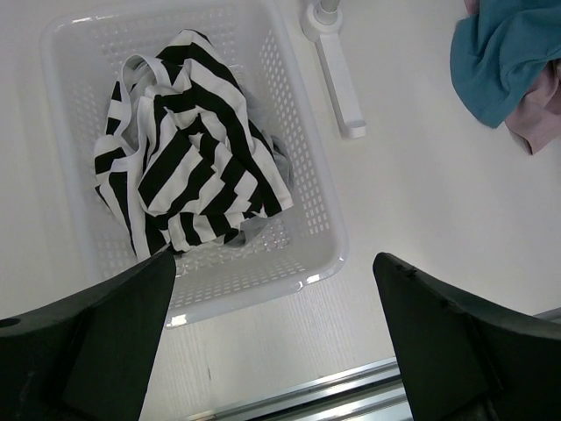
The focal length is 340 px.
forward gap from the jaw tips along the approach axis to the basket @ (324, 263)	11.1cm
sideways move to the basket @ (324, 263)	4.6cm right
